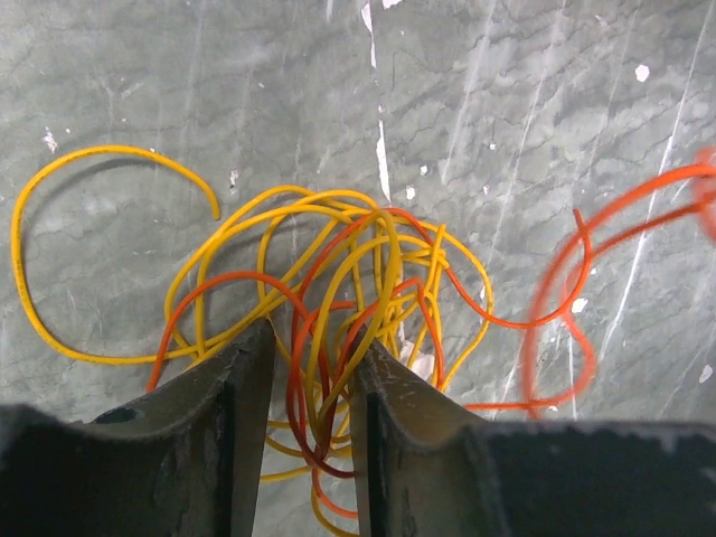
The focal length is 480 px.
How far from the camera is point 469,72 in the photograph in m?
0.163

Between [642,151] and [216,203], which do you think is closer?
[216,203]

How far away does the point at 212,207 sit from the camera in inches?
5.37

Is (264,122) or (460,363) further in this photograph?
(460,363)

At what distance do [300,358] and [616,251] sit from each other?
0.146 metres

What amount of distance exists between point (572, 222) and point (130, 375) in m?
0.170

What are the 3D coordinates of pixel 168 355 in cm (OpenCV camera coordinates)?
(-5.6, 2.6, 13.9)

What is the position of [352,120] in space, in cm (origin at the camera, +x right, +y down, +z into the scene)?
(-0.2, -4.6, 14.9)

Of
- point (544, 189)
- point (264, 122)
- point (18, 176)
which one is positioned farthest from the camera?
point (544, 189)

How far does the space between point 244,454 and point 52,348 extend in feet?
0.233

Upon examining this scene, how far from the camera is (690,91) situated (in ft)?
0.685

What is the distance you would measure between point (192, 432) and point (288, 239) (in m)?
0.088

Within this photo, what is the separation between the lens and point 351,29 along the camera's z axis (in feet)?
0.470

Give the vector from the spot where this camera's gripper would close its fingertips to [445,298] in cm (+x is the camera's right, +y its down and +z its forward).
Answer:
(4.7, -0.8, 2.9)

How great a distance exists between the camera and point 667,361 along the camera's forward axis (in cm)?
24.2

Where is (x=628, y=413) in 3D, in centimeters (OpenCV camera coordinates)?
(12.9, 7.0, 23.8)

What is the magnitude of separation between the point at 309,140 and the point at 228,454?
0.096 m

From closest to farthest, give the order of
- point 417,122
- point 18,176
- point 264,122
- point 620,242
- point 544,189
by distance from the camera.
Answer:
point 18,176 < point 264,122 < point 417,122 < point 544,189 < point 620,242

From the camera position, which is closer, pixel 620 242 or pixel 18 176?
pixel 18 176

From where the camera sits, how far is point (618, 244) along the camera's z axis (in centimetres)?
21.0

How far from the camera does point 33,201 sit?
117 millimetres

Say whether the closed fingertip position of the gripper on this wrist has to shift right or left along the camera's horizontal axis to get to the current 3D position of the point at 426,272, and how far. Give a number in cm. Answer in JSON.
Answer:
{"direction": "right", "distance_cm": 3.9}

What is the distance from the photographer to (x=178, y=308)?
0.137 m

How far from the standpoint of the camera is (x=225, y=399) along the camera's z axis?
85 millimetres

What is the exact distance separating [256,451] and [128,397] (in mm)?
52

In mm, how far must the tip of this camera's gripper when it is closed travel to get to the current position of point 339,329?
11

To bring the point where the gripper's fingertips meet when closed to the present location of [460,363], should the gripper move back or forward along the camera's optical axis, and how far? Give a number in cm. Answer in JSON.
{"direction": "forward", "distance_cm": 3.8}
